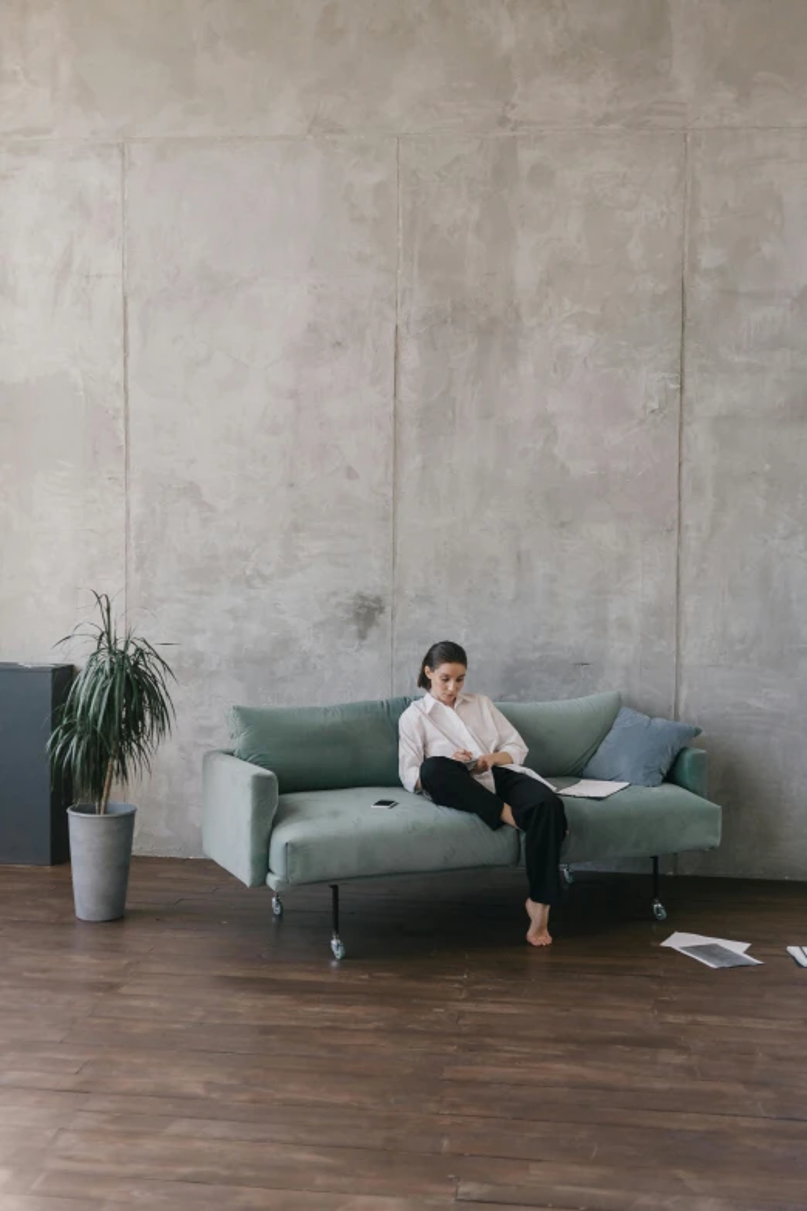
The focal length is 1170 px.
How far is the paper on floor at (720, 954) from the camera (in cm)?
446.5
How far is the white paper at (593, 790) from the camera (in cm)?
499.4
